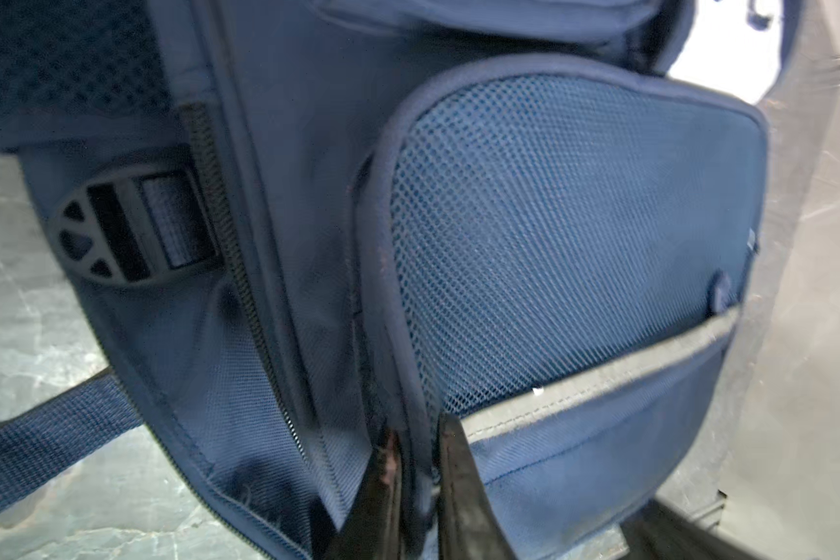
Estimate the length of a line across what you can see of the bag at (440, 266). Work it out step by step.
Actual size ≈ 29.0 cm
Edges: (63, 266), (750, 266)
Apparent size = 750 - 63 = 687 px
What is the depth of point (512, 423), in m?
0.106
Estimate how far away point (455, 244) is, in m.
0.085
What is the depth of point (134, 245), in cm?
10.2
